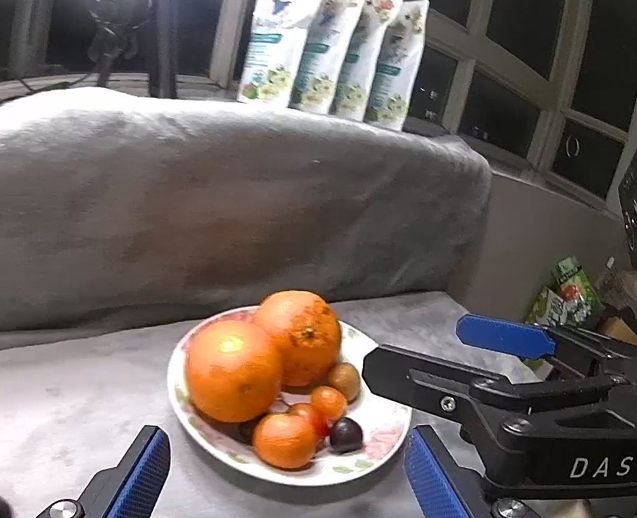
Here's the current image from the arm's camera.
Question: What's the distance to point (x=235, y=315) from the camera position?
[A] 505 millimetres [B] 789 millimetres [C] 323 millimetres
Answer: C

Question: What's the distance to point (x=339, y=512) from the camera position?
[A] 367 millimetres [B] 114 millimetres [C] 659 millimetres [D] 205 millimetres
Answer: D

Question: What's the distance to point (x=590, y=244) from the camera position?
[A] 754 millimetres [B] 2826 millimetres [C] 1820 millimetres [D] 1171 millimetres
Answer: A

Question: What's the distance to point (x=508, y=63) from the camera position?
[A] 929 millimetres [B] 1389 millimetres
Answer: B

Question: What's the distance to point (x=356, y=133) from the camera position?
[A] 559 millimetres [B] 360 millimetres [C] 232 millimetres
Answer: B

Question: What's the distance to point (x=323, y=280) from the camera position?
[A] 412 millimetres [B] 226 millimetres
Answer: A

